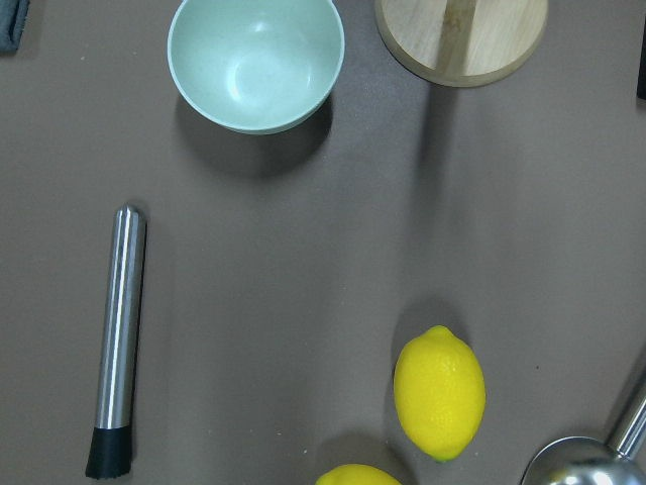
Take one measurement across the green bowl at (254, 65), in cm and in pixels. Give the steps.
True size ≈ 12.8 cm
Edge pixels: (170, 67), (340, 67)
Apparent size = 340 - 170 = 170 px
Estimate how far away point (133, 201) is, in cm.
39.5
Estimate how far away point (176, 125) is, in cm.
40.3
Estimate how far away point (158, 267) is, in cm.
38.7
